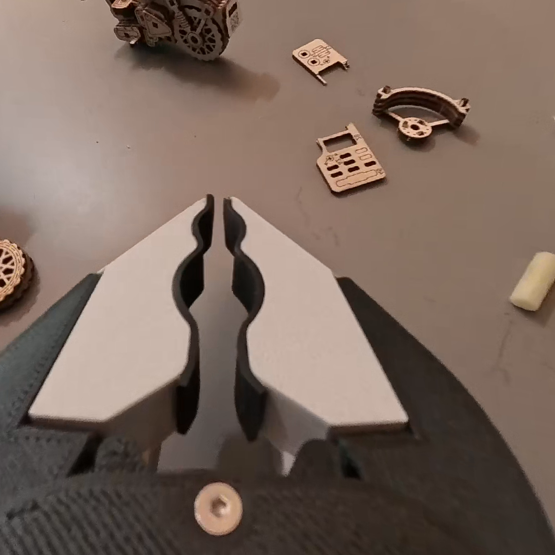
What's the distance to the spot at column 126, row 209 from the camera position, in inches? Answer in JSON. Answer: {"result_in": 7.5}
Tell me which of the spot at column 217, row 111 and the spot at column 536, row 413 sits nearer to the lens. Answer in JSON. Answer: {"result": "spot at column 536, row 413"}
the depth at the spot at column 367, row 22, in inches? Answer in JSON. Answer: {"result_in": 9.8}
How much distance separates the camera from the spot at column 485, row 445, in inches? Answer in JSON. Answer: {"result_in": 2.7}
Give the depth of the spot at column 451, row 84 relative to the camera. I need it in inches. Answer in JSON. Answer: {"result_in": 9.1}
